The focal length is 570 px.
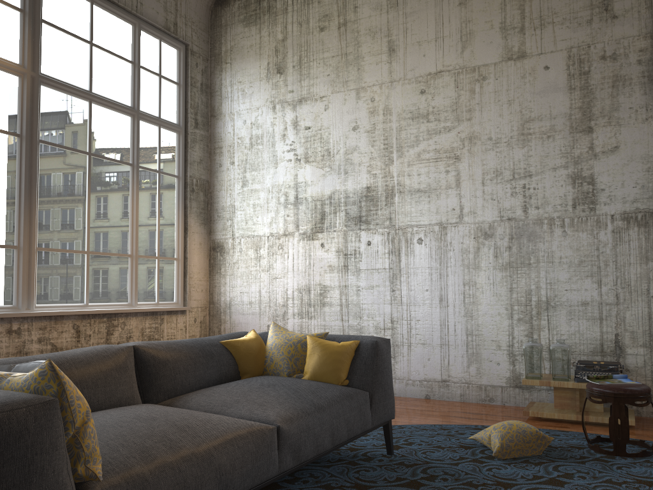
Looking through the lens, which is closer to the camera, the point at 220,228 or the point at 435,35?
the point at 435,35

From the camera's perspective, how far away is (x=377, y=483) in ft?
11.0

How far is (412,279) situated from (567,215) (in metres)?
1.68

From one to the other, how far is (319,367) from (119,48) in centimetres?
469

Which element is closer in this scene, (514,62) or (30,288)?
(30,288)

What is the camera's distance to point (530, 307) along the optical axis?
560 cm

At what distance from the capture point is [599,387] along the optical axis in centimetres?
398

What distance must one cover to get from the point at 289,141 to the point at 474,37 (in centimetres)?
243

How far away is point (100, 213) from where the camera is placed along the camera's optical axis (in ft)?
19.8

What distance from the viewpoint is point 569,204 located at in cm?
547

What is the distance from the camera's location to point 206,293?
24.4 ft

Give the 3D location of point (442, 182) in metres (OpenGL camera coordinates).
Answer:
(1.25, 0.87, -6.07)

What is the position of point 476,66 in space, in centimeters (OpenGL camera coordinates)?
(158, 207, -596)

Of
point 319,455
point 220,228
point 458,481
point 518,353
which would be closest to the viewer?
point 319,455

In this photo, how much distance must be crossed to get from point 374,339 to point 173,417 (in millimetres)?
1602

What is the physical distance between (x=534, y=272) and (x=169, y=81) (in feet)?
16.0

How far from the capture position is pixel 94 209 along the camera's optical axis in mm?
5972

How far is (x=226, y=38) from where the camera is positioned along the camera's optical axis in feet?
24.7

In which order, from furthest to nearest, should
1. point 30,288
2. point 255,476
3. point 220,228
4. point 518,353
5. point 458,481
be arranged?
point 220,228 > point 518,353 > point 30,288 > point 458,481 > point 255,476

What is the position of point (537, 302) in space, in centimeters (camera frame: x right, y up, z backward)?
(208, -39, -557)

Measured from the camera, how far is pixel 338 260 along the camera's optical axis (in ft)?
21.7

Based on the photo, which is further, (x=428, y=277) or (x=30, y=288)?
(x=428, y=277)

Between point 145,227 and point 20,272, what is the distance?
5.44 ft
